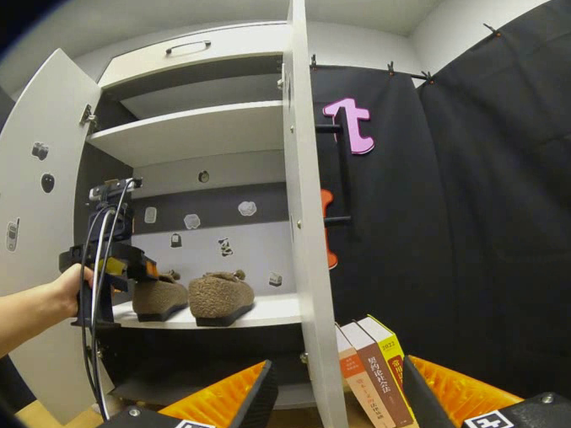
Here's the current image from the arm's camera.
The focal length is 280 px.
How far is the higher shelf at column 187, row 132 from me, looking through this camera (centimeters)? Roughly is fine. 58 centimeters
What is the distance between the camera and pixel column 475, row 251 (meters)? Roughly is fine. 0.74 meters
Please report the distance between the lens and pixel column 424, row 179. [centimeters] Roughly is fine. 86 centimeters
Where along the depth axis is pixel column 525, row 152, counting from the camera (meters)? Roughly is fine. 0.54 meters
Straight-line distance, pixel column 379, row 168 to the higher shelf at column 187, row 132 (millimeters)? 621 millimeters
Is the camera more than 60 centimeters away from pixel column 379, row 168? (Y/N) Y
